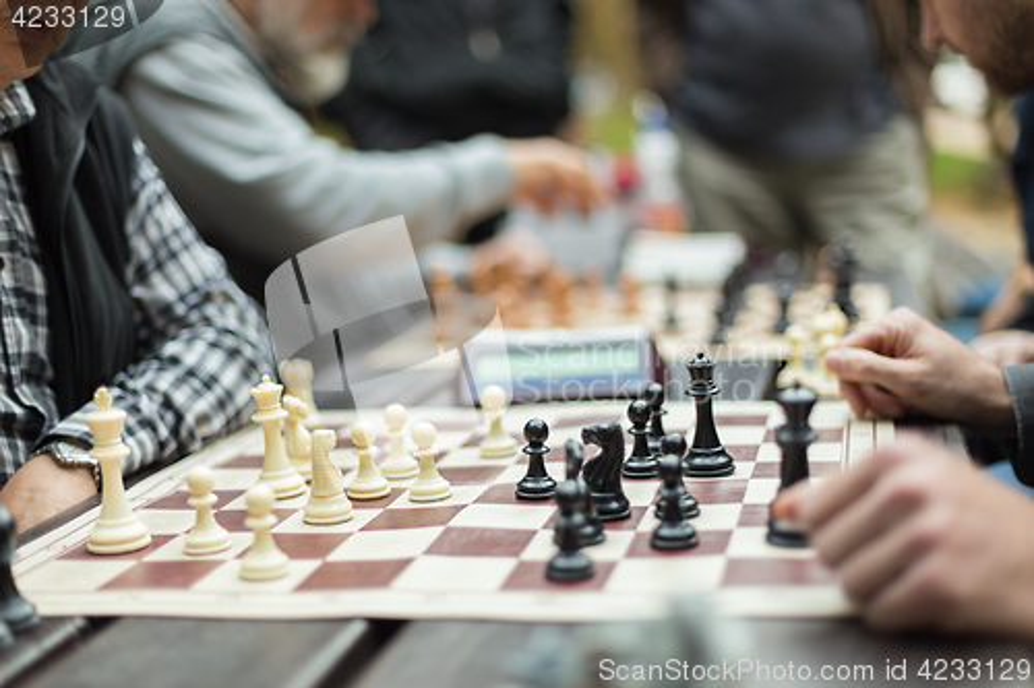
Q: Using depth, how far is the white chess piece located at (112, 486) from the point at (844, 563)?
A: 426 millimeters.
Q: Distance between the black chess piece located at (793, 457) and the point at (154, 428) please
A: 471 millimeters.
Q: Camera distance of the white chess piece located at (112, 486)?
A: 862 millimeters.
